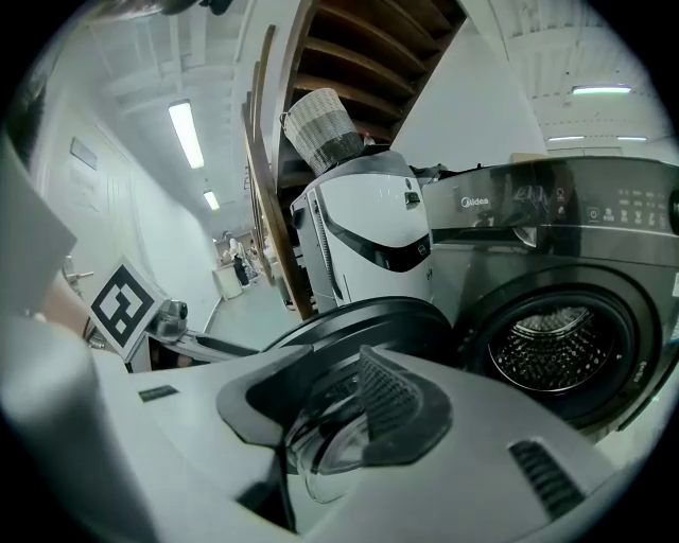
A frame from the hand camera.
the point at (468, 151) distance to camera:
1.01 meters
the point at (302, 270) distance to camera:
1.63 meters
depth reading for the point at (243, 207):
4.61 meters
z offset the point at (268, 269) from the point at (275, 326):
1.62 meters
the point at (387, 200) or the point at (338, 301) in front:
the point at (387, 200)
